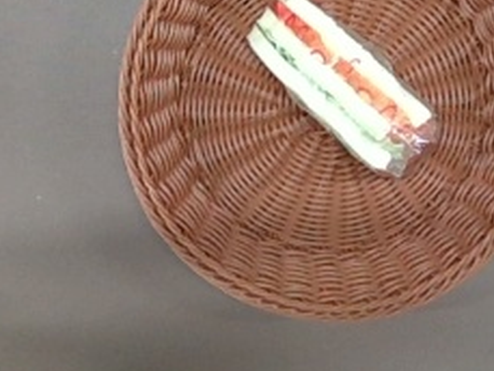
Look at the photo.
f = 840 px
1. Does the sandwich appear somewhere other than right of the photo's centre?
no
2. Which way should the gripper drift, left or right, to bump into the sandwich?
right
